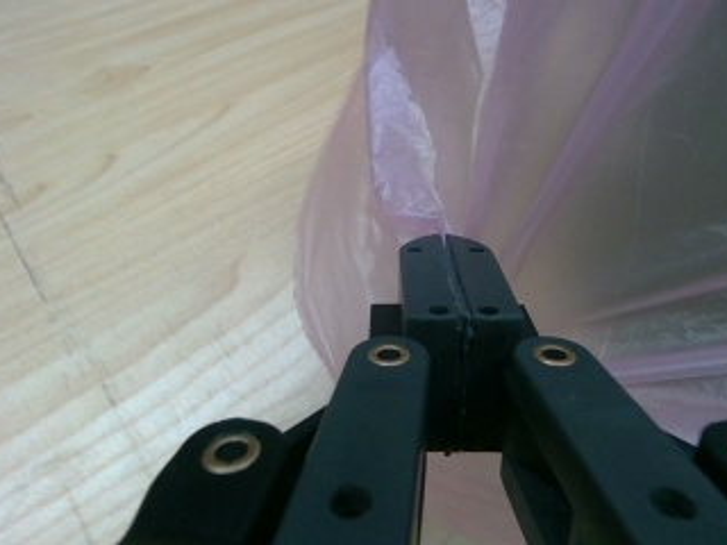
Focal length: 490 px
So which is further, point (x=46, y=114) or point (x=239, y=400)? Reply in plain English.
Farther: point (x=46, y=114)

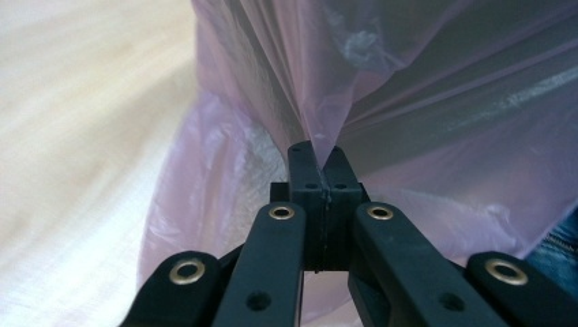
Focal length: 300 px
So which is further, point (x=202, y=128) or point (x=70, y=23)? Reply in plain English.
Farther: point (x=70, y=23)

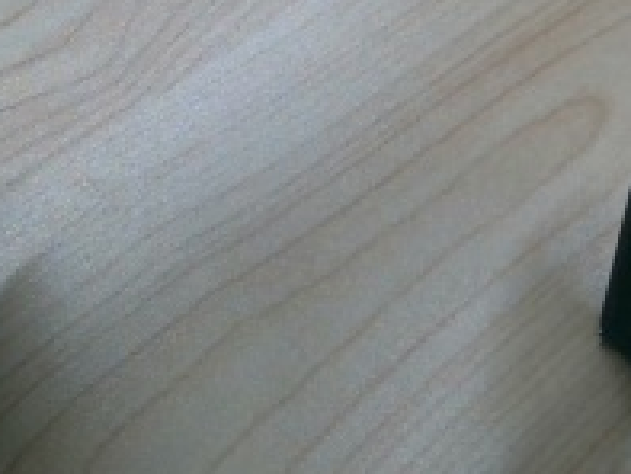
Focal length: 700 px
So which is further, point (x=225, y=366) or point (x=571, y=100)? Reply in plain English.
Farther: point (x=571, y=100)

